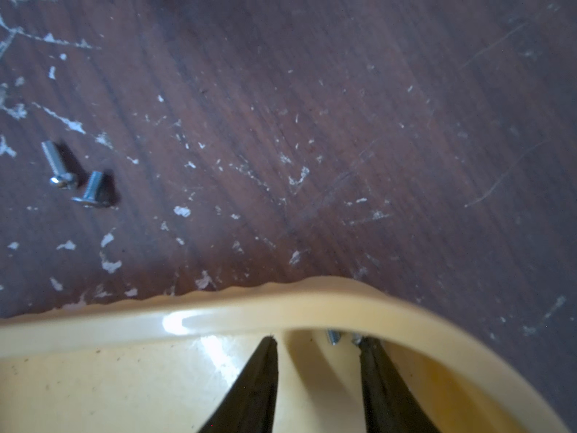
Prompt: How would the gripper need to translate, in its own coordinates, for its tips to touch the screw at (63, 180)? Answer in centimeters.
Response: 11.6 to the left, 5.1 up, 4.4 forward

